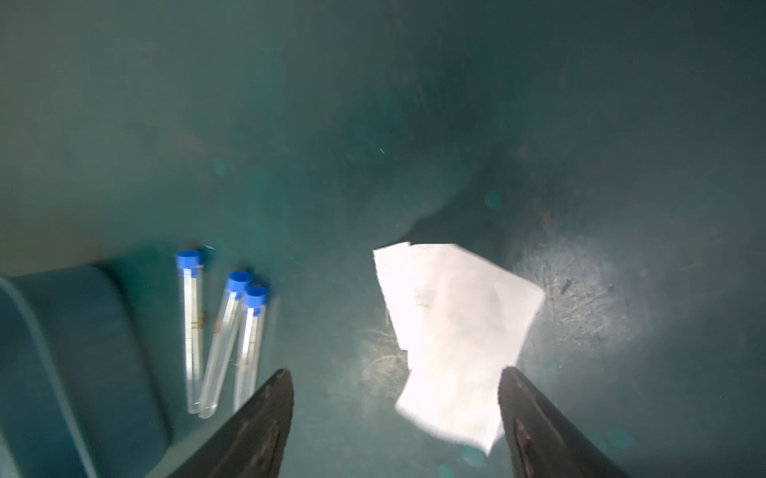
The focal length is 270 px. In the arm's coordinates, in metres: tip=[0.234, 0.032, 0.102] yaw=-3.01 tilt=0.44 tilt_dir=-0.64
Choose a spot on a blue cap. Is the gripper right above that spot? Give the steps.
Blue cap: pixel (256, 292)
Spot straight below the gripper: (436, 291)
Error right in the image ≈ -0.148 m
Error up in the image ≈ -0.017 m
Image right, in the arm's axes = (cos(yaw), sin(yaw)) = (cos(-3.01), sin(-3.01)) = (-0.991, -0.131)
Image up, in the arm's axes = (-sin(yaw), cos(yaw)) = (0.131, -0.991)
Move = error right × image right + error up × image up = -0.148 × (-0.991, -0.131) + (-0.017) × (0.131, -0.991) = (0.144, 0.036) m
Goal = tip + move = (0.234, 0.032) + (0.144, 0.036) = (0.378, 0.068) m
Distance to move = √(0.144² + 0.036²) = 0.148 m
Lined up (within 0.02 m)? 0.148 ≥ 0.02, so no
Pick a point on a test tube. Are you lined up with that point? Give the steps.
Test tube: pixel (251, 327)
Spot straight below the gripper: (436, 291)
Error right in the image ≈ -0.165 m
Error up in the image ≈ -0.052 m
Image right, in the arm's axes = (cos(yaw), sin(yaw)) = (cos(-3.01), sin(-3.01)) = (-0.991, -0.131)
Image up, in the arm's axes = (-sin(yaw), cos(yaw)) = (0.131, -0.991)
Move = error right × image right + error up × image up = -0.165 × (-0.991, -0.131) + (-0.052) × (0.131, -0.991) = (0.157, 0.073) m
Goal = tip + move = (0.234, 0.032) + (0.157, 0.073) = (0.391, 0.105) m
Distance to move = √(0.157² + 0.073²) = 0.173 m
Lined up (within 0.02 m)? 0.173 ≥ 0.02, so no
